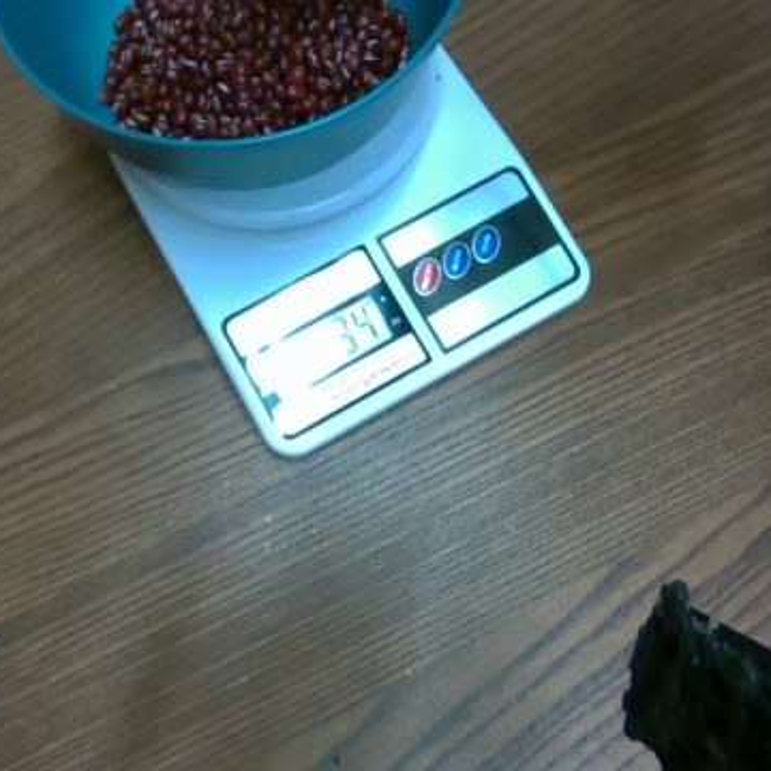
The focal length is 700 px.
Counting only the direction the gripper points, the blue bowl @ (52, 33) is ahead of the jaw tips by 21.7 cm.
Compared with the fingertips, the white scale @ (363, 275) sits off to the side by 2.0 cm to the right.
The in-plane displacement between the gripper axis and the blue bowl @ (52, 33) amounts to 9.7 cm to the left and 7.8 cm up.
